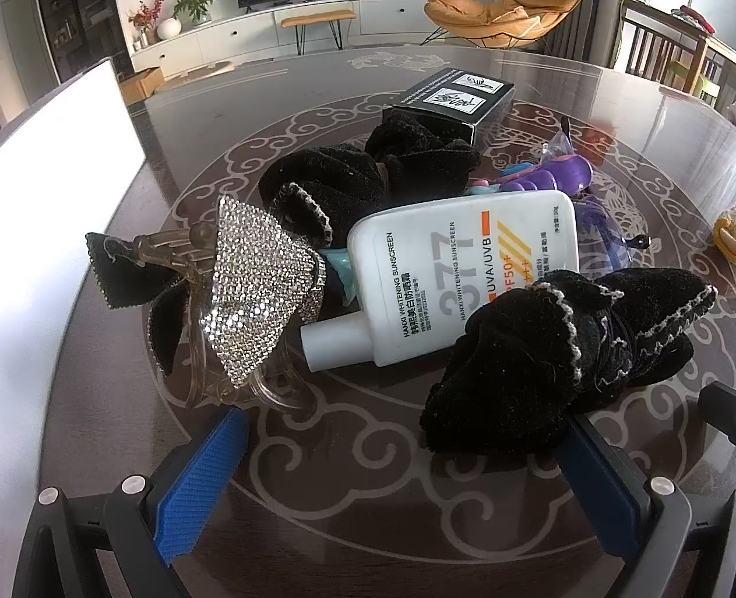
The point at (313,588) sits 9 cm from the camera.
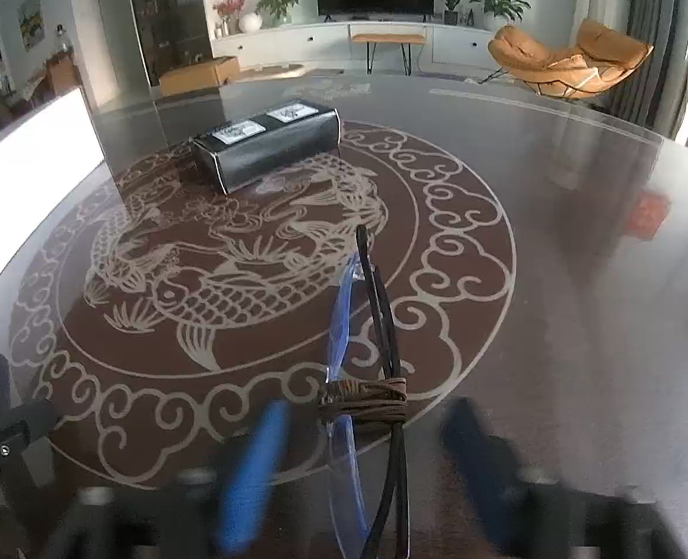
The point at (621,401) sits 12 cm from the camera.
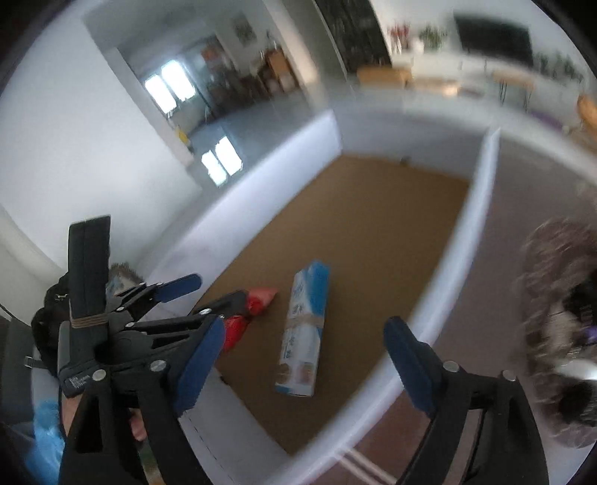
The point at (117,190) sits 117 cm from the camera.
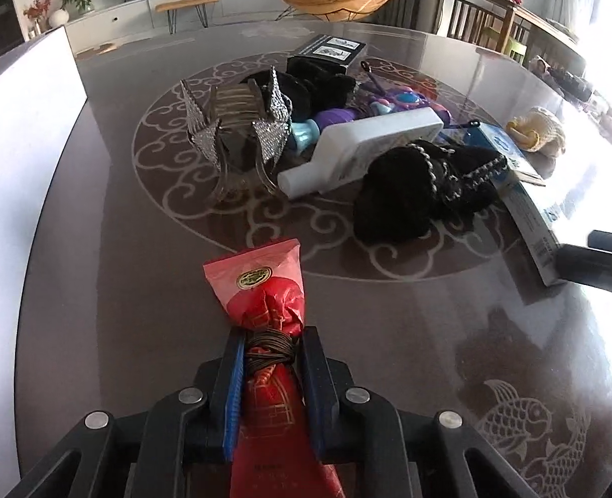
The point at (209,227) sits 17 cm from the camera.
